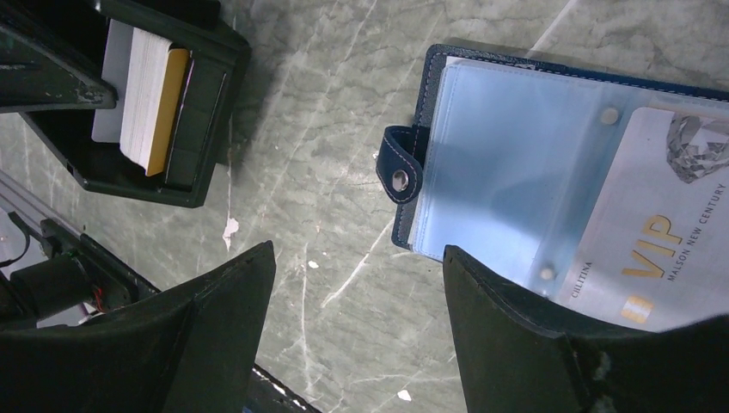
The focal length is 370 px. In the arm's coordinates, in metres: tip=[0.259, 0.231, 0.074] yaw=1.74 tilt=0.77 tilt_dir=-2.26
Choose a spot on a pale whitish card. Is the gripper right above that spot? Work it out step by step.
Pale whitish card: at (646, 281)
Where the gripper would land: (415, 214)
Error right in the picture ~ 0.100 m
Error up in the picture ~ -0.009 m
Picture right, in the arm's axes = (cos(yaw), sin(yaw)) = (cos(1.74), sin(1.74)) = (-0.168, 0.986)
Picture up, in the arm's axes = (-sin(yaw), cos(yaw)) = (-0.986, -0.168)
Move = error right * picture right + error up * picture up = 0.100 * (-0.168, 0.986) + (-0.009) * (-0.986, -0.168) = (-0.008, 0.100) m
New position = tip + move = (0.259, 0.231) + (-0.008, 0.100) = (0.251, 0.331) m
Distance to move = sqrt((-0.008)**2 + 0.100**2) = 0.100 m
Lined up (within 0.02 m)? 0.100 >= 0.02, so no
